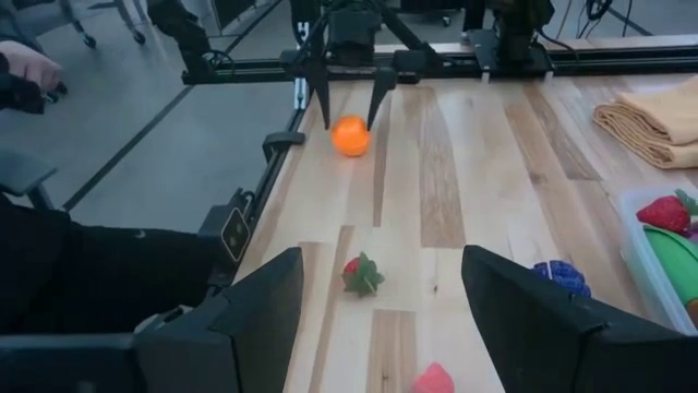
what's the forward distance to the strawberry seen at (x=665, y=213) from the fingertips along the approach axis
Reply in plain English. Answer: Approximately 19.1 cm.
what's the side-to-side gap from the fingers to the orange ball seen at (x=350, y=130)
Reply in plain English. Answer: Estimate: 1.1 cm to the left.
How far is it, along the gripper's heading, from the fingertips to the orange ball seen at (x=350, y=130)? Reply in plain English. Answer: The orange ball seen at (x=350, y=130) is 37.7 cm ahead.
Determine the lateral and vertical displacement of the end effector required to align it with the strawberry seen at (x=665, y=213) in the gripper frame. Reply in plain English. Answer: To line the gripper up with the strawberry seen at (x=665, y=213) in its own frame, it should move 26.8 cm to the right and 6.5 cm down.
